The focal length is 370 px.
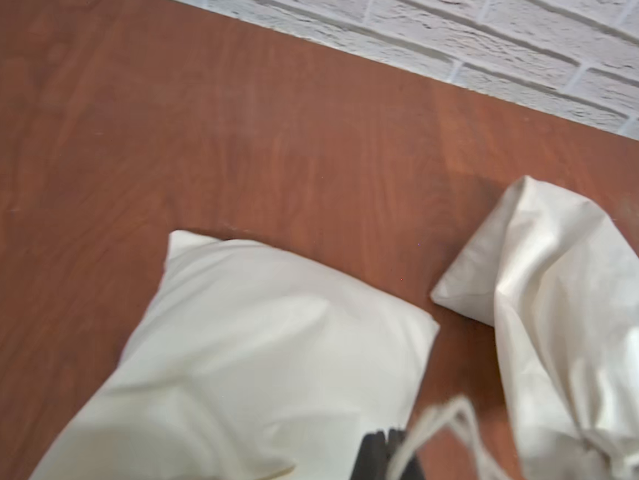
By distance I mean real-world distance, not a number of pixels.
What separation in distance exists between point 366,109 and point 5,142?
295 mm

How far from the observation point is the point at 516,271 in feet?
0.732

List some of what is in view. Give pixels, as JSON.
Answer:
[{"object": "pale drawstring", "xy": [445, 420]}]

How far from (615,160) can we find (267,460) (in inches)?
21.81

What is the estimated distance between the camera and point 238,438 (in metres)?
0.180

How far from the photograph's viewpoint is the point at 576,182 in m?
0.412

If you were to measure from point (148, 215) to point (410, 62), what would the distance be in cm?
36.1

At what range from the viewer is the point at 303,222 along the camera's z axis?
1.041 ft

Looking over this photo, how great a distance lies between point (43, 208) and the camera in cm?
29.0

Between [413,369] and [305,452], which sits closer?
[305,452]

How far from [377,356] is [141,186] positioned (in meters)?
0.215

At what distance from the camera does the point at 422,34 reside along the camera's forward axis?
1.462ft

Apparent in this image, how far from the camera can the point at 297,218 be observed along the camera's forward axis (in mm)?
318

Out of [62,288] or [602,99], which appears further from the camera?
[602,99]

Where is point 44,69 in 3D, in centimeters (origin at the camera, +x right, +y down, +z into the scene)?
(-22.0, -13.2, 35.3)

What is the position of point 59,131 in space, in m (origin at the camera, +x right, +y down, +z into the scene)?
(-0.191, -0.077, 0.324)

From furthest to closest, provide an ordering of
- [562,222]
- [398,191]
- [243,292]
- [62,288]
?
[398,191] > [62,288] > [562,222] > [243,292]

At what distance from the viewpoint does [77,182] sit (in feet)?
0.998
